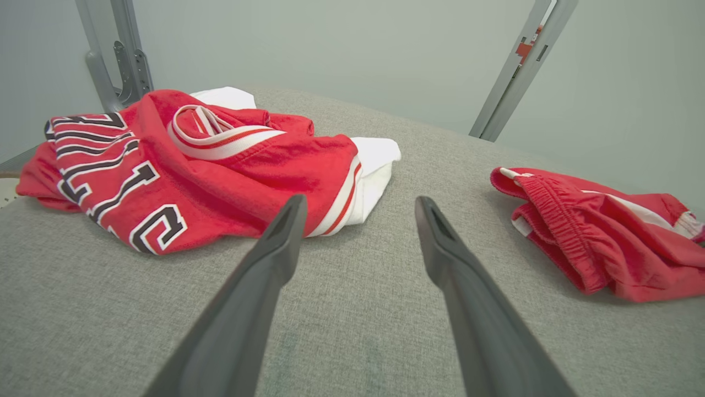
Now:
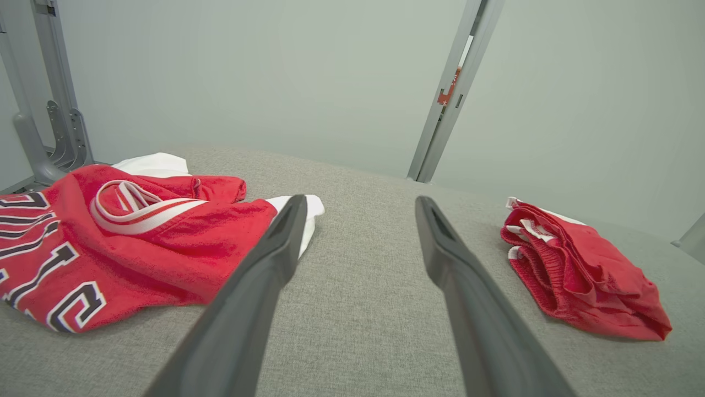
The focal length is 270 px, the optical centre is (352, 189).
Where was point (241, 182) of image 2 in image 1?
[309, 122]
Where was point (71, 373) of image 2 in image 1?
[153, 293]
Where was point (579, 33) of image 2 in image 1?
out of view
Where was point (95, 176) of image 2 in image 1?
[169, 100]
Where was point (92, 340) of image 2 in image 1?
[173, 263]
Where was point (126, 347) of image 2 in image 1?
[207, 274]
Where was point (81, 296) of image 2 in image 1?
[163, 218]
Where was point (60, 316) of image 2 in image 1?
[143, 236]
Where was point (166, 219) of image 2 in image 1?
[247, 146]
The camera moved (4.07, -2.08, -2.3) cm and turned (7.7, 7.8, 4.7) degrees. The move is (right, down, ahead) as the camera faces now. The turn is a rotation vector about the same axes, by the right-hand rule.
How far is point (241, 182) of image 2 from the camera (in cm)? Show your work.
Same point in image 1: (309, 122)
Lens distortion: small
With the camera's turn undone = (309, 122) rotated by (-7.7, -7.8, -4.7) degrees = (268, 163)
Parallax in x = 268 - 241 = 27 px
Pixels from centre = 268 - 352 = -84 px
Depth = (focal length * move right - pixels from centre * move ahead) / parallax = (270 * 4.07 - (-84) * (-2.3)) / 27 = (1098.9 - 193.2) / 27 = 905.7 / 27 = 33.5 cm
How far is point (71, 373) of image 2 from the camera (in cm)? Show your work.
Same point in image 1: (153, 293)
Lens distortion: too large to triangulate
Estimated depth: about 15.3 cm
